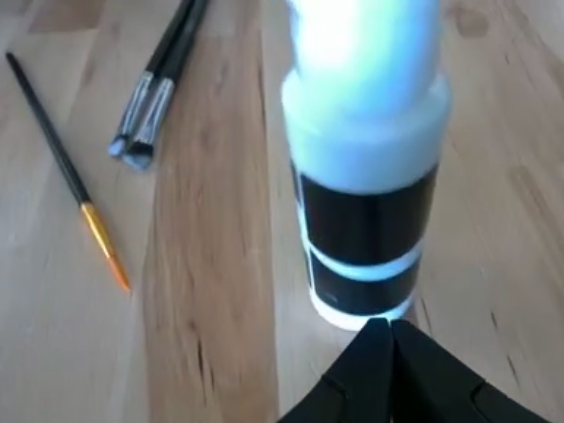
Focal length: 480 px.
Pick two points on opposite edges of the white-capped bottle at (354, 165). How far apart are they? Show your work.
True span ≈ 3.0 cm
Edge pixels: (291, 165), (439, 165)
Span in the image = 439 − 291 = 148 px
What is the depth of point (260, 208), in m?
0.176
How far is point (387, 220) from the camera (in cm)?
10.1
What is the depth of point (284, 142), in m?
0.197
